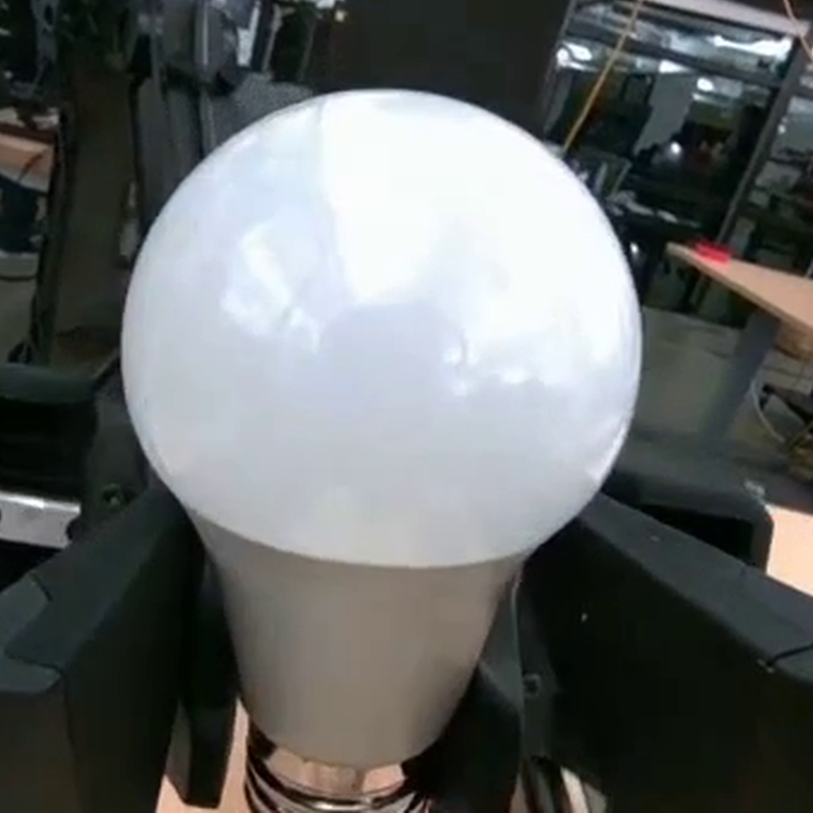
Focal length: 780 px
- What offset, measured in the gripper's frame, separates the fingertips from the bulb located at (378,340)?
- 0.5 centimetres left / 3.5 centimetres up / 3.5 centimetres back
